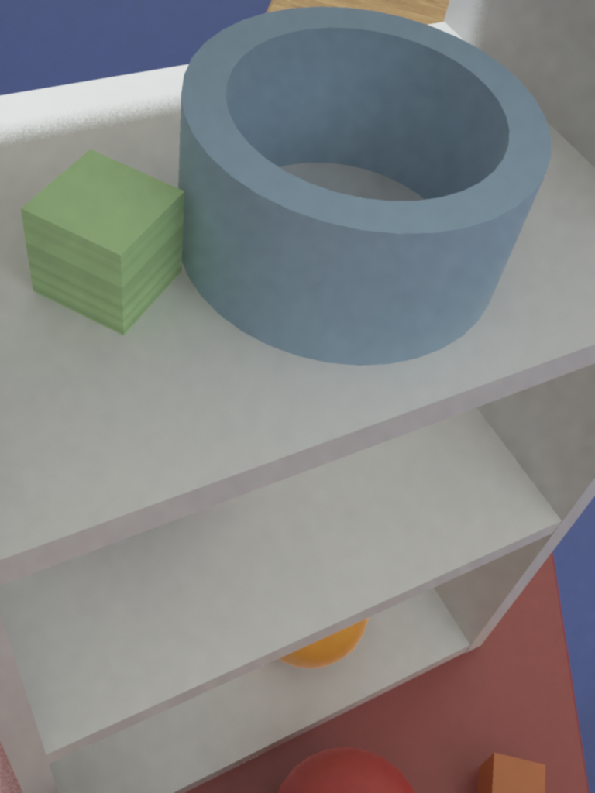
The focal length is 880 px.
how far away is the block at (104, 240) from the camera in this shot
1) 216 millimeters
2) 104 millimeters
1
Judging from the image, how far is the spot at pixel (534, 213) from the block at (104, 240)?
1) 298 millimeters
2) 149 millimeters
2
From where this photo was taken, how far away is the spot at pixel (154, 62)?
1) 5397 millimeters
2) 8613 millimeters
3) 2120 millimeters
4) 3382 millimeters
3
Which is the more distant of the spot at pixel (534, 213) and the spot at pixel (414, 15)?
1) the spot at pixel (414, 15)
2) the spot at pixel (534, 213)
1
Guess how far the spot at pixel (407, 476) is from the lens.
1) 854 millimeters
2) 395 millimeters
3) 183 millimeters
2
